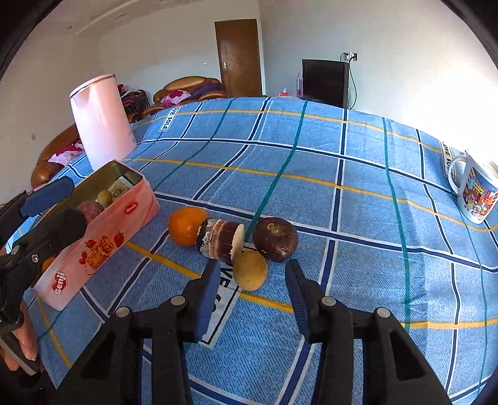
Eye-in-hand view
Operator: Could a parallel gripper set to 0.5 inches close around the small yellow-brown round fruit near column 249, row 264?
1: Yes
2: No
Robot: 2
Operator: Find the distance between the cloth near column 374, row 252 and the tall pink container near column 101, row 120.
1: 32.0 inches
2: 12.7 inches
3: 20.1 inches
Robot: 3
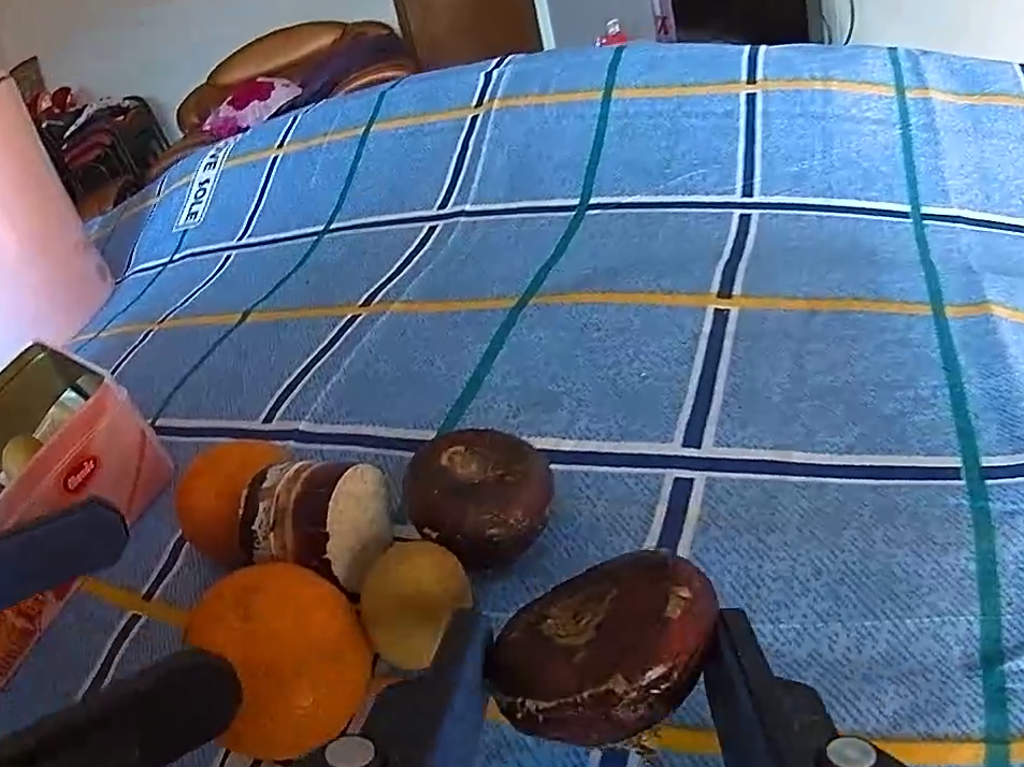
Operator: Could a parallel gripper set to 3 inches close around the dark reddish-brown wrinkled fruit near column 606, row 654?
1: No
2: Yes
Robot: 2
